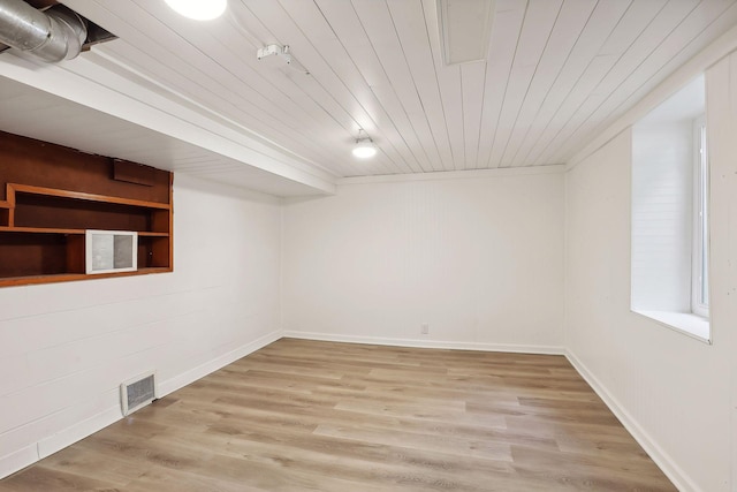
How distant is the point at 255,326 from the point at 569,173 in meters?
4.47

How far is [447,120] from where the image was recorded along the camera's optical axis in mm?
2631

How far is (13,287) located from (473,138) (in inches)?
142

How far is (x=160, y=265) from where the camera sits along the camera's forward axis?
10.6ft

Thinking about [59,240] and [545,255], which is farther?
[545,255]

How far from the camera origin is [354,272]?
4.90 metres

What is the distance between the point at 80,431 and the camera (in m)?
2.46

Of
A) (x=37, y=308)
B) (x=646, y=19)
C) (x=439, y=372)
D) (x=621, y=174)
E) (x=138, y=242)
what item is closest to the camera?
(x=646, y=19)

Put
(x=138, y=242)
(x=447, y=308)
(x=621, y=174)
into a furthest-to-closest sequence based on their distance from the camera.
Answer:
(x=447, y=308)
(x=138, y=242)
(x=621, y=174)

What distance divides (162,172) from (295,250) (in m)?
2.28

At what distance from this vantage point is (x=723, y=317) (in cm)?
160

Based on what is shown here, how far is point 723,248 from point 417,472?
204 cm

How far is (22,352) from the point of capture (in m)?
2.16

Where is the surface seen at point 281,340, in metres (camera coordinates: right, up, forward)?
(-1.30, -1.41, 5.01)

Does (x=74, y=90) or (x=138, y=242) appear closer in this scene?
(x=74, y=90)

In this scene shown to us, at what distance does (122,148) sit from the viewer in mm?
2480

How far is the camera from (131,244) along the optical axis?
113 inches

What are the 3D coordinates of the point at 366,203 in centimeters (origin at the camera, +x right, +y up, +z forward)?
(-3, 62, 485)

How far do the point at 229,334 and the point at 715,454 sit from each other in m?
4.17

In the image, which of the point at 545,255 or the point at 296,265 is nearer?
the point at 545,255

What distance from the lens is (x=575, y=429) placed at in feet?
8.29

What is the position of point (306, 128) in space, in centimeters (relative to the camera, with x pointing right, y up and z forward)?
(-51, 98, 278)

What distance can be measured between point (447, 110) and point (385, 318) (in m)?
3.12
